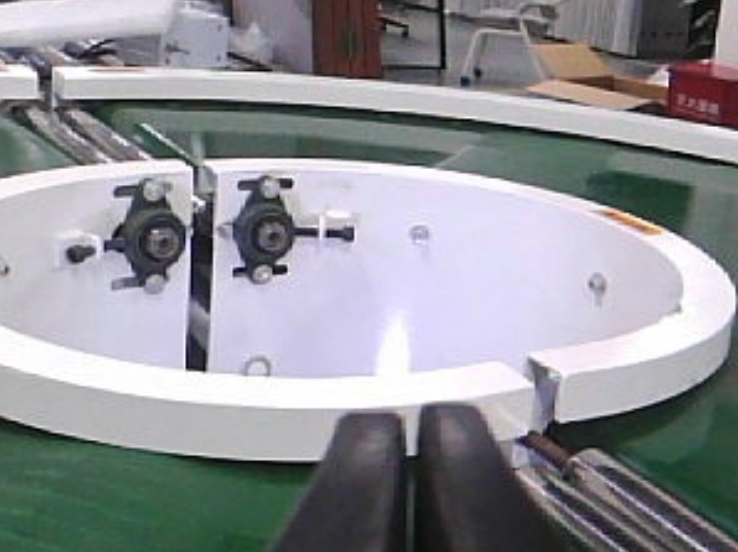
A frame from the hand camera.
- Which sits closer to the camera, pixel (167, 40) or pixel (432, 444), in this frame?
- Pixel (432, 444)
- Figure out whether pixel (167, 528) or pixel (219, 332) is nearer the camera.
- Pixel (167, 528)
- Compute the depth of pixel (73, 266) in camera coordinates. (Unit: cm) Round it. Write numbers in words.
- One hundred seven centimetres
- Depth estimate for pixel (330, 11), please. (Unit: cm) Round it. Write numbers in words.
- Two hundred ten centimetres
